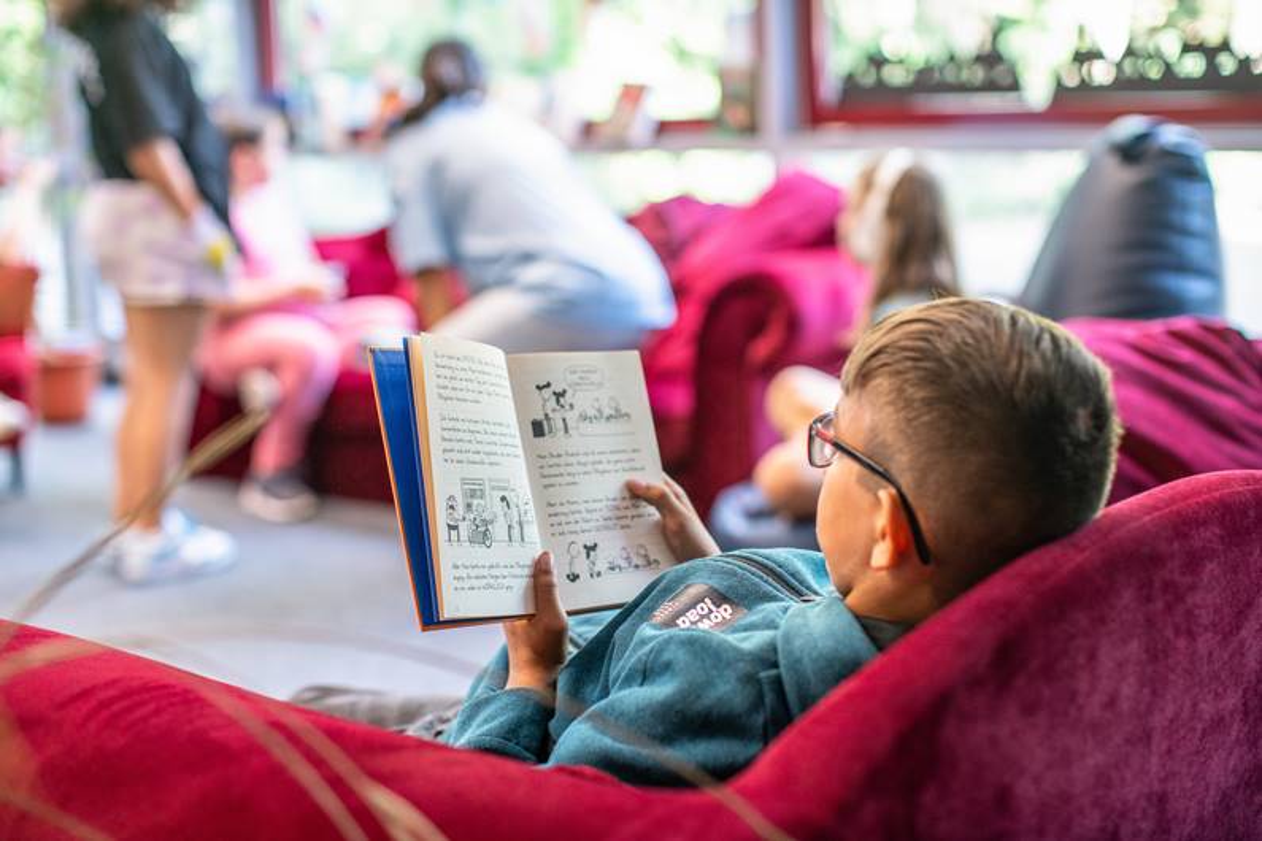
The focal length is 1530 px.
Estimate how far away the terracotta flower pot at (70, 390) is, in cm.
600.4
